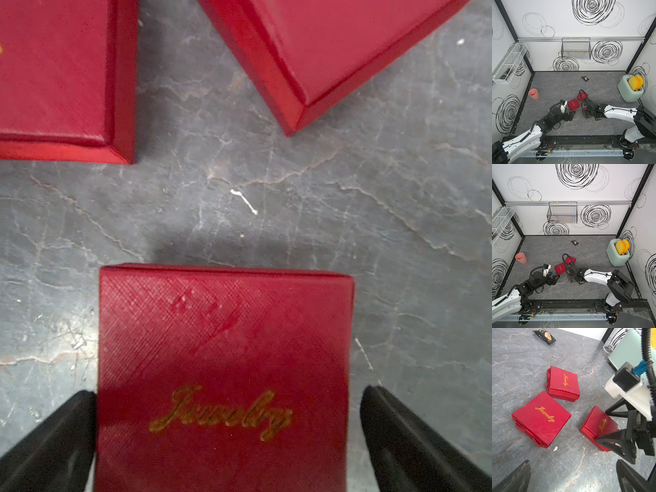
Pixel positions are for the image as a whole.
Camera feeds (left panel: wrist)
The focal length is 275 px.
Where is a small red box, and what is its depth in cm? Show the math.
Location: (224, 323)
Opposite edges: (97, 377), (348, 383)
Span in the image = sqrt((348 - 97)^2 + (383 - 377)^2) = 251 px
Actual span: about 7.9 cm
Distance = focal length * actual span / span in the image = 275 * 7.9 / 251 = 8.7 cm
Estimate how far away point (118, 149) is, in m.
0.099
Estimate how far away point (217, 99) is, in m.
0.126
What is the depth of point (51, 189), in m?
0.125
